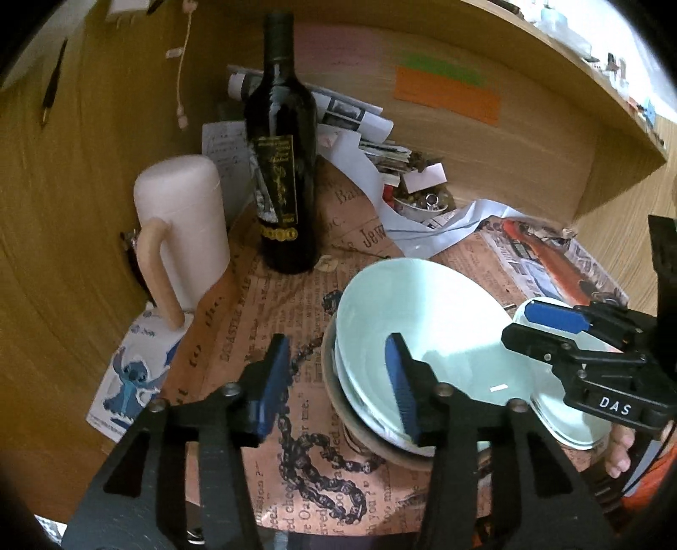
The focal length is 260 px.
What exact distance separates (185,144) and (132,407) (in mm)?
254

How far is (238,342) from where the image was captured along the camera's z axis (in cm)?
22.5

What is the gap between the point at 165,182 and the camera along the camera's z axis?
0.517 ft

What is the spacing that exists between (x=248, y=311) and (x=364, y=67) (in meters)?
0.411

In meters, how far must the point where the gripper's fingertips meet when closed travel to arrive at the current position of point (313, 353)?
0.091

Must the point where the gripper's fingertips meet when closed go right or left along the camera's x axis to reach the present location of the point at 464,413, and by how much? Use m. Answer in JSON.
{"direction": "right", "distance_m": 0.039}

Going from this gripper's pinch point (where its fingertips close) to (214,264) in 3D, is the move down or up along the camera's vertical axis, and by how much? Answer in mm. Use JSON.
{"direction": "up", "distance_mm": 43}

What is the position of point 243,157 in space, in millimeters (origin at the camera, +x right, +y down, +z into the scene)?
(-115, -142, 280)

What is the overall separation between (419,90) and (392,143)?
0.122 m

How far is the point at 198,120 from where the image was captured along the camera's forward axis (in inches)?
8.89

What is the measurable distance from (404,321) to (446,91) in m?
0.411

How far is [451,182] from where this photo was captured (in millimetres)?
453

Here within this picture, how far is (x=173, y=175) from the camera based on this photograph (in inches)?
6.32

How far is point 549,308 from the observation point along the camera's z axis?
0.500 ft

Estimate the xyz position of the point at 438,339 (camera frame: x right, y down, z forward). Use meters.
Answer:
(0.080, 0.052, 0.191)

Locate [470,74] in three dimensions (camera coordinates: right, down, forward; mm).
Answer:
(235, -351, 312)

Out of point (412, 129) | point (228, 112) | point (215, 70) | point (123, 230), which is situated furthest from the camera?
point (412, 129)

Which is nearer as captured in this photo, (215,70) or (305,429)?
(305,429)

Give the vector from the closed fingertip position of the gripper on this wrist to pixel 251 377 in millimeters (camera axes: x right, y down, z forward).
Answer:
(-31, 4, -44)

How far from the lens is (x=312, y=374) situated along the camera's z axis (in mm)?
196

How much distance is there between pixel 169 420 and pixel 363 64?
485mm

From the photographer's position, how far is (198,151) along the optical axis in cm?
24.2

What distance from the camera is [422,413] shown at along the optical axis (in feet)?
0.227

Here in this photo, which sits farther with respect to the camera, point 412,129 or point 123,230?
point 412,129

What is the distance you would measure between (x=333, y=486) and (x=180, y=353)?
0.495ft

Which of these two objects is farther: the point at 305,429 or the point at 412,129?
the point at 412,129

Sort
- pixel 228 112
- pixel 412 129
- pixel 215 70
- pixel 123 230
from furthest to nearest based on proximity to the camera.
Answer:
pixel 412 129, pixel 228 112, pixel 215 70, pixel 123 230
